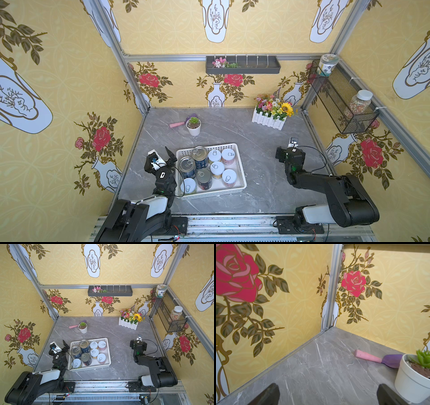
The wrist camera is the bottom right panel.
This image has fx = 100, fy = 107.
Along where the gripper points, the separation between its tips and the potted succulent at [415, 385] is 10cm.
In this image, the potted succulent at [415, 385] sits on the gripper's right.
